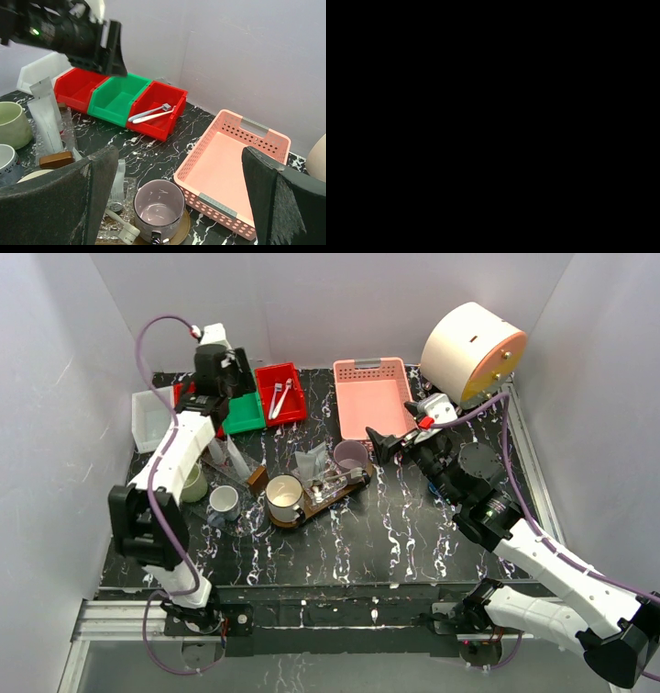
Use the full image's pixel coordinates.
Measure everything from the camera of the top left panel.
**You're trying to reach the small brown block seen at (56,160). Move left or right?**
left

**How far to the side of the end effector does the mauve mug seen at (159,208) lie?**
left: 5.4cm

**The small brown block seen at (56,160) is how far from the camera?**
44.2cm

